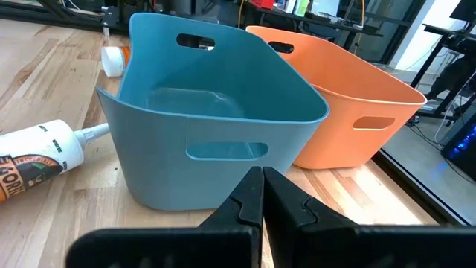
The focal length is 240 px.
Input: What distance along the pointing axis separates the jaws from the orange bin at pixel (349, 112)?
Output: About 15.6 cm.
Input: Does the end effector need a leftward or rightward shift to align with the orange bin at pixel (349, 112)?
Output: For the orange bin at pixel (349, 112), it's right.
